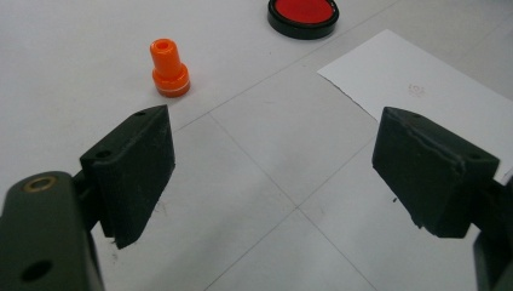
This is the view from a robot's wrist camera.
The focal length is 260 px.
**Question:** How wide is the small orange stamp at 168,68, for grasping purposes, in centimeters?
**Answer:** 2.3 centimeters

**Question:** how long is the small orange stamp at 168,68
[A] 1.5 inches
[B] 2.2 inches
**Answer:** [A]

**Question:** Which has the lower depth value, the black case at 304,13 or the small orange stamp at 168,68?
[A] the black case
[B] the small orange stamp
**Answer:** [B]

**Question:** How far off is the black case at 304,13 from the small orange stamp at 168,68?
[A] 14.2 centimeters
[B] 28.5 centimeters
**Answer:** [A]

